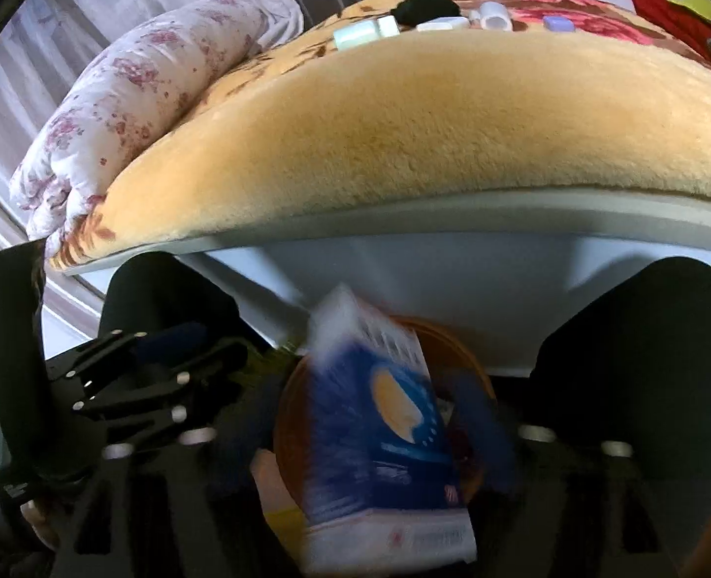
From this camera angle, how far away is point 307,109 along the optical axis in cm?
13.1

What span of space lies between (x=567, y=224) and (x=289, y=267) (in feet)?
0.760

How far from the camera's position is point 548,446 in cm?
6.5

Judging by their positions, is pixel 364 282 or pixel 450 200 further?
pixel 364 282

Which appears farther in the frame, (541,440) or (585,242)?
(585,242)

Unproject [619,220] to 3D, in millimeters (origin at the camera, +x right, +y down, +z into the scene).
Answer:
(135, -37, 108)

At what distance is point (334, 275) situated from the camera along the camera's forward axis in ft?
0.908

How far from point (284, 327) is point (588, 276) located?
0.405m

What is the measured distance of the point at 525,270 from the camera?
0.192m

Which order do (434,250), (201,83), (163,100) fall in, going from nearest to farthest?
(434,250) < (163,100) < (201,83)

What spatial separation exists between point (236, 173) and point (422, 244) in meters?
0.130

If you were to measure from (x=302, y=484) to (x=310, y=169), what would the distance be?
297 mm

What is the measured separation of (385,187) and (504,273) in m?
0.123

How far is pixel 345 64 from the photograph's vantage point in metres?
0.132

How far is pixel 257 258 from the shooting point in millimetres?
281

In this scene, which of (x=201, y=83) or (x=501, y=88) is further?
(x=201, y=83)

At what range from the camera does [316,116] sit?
0.128 meters

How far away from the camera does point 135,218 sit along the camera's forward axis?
22.1 centimetres

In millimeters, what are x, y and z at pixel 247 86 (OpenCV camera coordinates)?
(-154, -284, 336)

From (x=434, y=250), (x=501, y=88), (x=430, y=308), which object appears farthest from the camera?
(x=430, y=308)

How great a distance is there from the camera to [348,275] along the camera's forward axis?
27.0cm

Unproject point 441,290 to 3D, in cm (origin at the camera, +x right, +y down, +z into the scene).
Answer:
(7.4, 0.1, 25.3)

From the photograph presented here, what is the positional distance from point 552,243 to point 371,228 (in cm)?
11.5
